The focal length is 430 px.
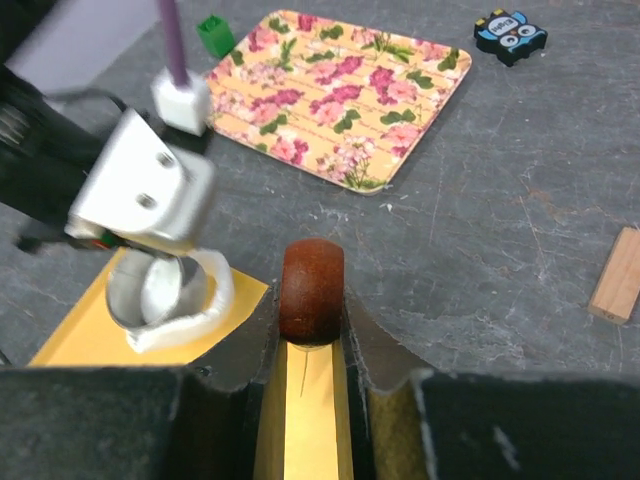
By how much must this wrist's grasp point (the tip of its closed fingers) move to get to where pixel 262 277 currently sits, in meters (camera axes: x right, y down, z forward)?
(-0.051, 0.018, 0.256)

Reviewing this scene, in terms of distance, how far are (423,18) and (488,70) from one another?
0.126 meters

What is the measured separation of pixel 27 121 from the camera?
204 mm

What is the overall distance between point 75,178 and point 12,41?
6.9cm

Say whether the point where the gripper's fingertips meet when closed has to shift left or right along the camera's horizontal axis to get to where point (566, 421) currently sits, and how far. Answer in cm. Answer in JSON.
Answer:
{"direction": "right", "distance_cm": 2.1}

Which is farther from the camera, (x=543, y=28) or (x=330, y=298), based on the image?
(x=543, y=28)

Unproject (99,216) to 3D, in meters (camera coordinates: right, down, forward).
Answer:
(-0.089, -0.009, 0.172)

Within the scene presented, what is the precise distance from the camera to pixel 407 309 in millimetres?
360

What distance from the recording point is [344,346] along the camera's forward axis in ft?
0.302

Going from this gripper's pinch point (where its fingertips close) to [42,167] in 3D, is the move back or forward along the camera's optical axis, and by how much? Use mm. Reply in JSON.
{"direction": "forward", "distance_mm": 61}

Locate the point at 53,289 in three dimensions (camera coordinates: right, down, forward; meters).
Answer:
(-0.286, 0.053, 0.457)

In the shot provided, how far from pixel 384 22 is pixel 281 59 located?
0.458ft

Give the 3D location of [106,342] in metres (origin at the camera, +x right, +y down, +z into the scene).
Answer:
(-0.201, 0.097, 0.403)

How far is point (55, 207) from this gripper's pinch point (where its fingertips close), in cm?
15.6

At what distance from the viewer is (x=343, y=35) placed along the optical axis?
0.548 metres

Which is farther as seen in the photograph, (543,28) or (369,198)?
(543,28)

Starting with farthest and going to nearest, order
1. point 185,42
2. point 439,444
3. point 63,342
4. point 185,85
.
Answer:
point 185,42, point 63,342, point 185,85, point 439,444

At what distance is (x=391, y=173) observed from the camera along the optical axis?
0.417 m

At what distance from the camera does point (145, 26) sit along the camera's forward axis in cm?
69.6

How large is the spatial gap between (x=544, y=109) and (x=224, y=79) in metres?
0.381

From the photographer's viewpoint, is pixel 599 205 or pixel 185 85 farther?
pixel 599 205

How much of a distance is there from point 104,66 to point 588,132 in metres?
0.656

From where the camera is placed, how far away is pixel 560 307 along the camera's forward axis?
33.4cm

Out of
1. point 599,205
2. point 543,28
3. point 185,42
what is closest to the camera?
point 599,205

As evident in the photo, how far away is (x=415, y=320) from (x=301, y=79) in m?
0.329

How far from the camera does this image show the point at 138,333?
315mm

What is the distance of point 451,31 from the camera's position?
0.516 meters
